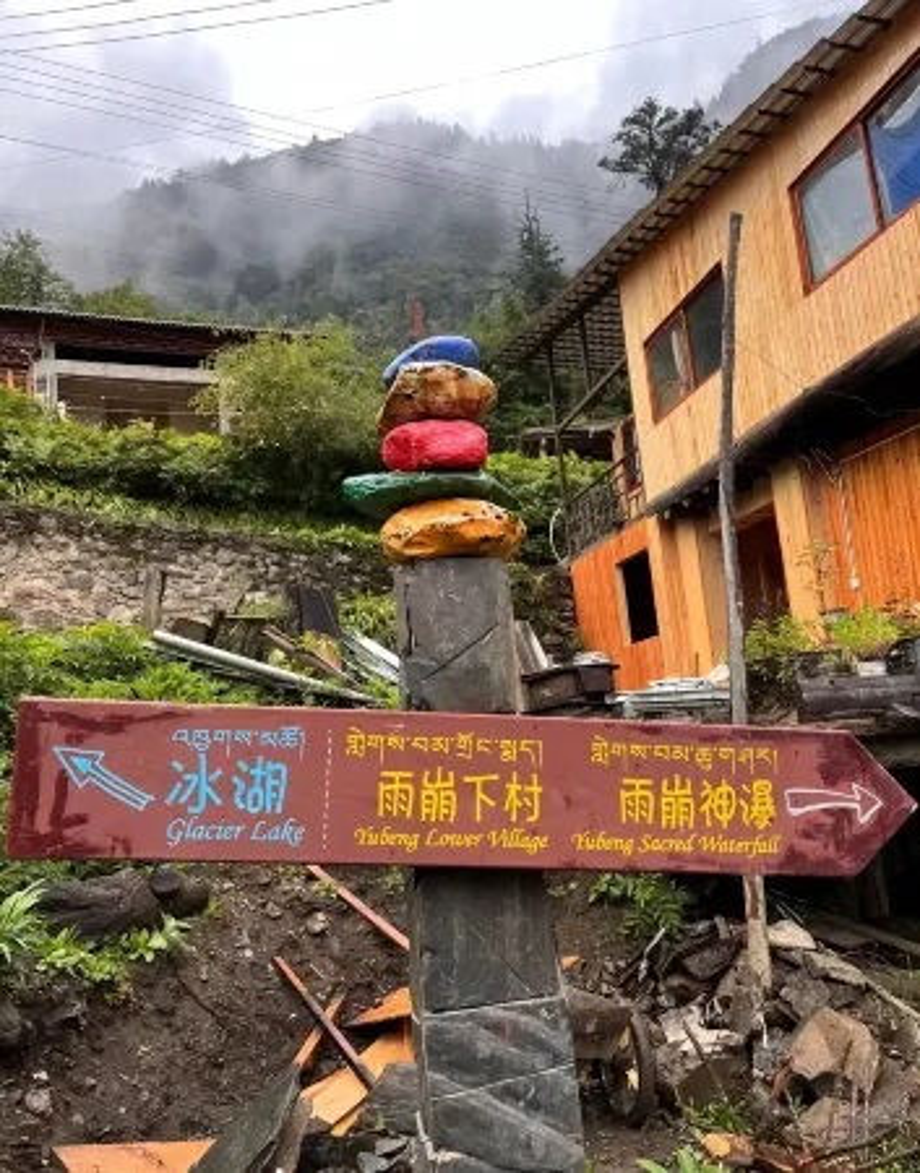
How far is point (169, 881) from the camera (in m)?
7.91
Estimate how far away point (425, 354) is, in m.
3.93
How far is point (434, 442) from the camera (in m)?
3.70
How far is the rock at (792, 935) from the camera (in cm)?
752.3
